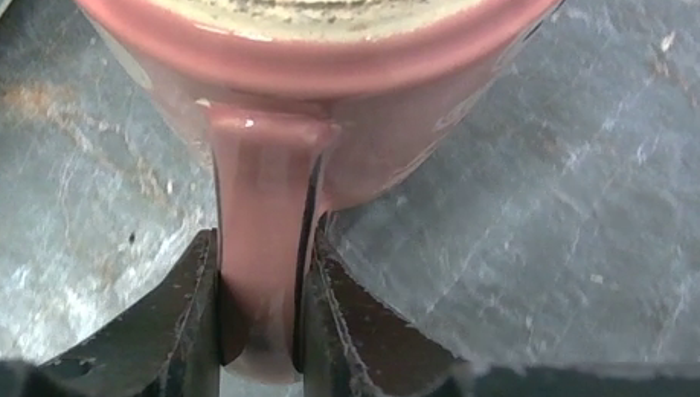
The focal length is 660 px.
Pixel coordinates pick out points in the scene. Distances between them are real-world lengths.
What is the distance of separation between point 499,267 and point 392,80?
0.12 meters

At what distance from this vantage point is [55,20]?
192 mm

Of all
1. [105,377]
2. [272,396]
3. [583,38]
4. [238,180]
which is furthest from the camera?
[583,38]

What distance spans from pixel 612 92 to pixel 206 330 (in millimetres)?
155

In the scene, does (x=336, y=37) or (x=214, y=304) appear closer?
(x=336, y=37)

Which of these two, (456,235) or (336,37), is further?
(456,235)

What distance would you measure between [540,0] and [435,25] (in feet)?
0.05

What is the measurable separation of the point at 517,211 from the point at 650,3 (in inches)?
2.99

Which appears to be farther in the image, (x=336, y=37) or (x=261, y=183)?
(x=261, y=183)

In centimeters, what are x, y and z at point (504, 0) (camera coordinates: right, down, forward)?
(1.8, -2.3, 7.9)

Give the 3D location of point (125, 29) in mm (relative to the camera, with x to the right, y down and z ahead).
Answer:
(-28, -21, 77)

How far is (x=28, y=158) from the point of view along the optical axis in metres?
0.18

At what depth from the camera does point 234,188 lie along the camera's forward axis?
100 millimetres

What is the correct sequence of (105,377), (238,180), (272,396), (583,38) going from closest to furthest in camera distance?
(105,377)
(238,180)
(272,396)
(583,38)

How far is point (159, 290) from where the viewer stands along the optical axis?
102 millimetres

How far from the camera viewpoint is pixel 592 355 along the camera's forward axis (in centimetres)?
18.9

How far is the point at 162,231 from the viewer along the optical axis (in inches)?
7.28

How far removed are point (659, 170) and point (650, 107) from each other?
0.061ft

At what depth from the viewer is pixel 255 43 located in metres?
0.07

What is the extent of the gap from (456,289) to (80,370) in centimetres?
13.3

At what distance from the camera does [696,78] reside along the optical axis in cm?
20.3

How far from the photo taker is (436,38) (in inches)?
3.06

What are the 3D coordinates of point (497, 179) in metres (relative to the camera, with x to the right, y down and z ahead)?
(0.041, -0.006, 0.194)
